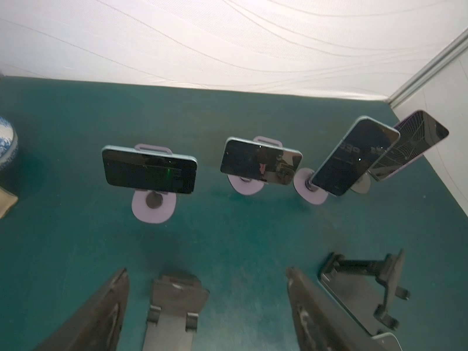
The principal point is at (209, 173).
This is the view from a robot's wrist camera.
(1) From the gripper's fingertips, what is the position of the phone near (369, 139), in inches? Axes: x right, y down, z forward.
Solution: (11.0, -3.8, 9.6)
